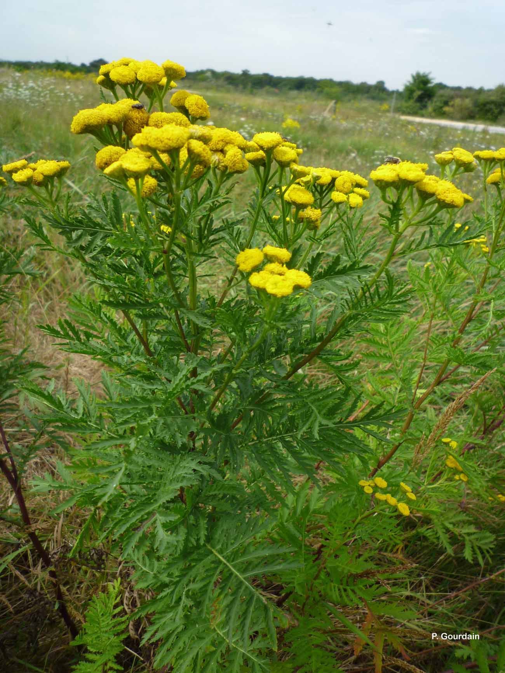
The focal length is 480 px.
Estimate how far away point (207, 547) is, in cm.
20.4
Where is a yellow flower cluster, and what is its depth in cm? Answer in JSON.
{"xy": [138, 73], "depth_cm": 20.0}
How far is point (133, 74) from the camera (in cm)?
20.6
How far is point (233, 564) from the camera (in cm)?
20.1
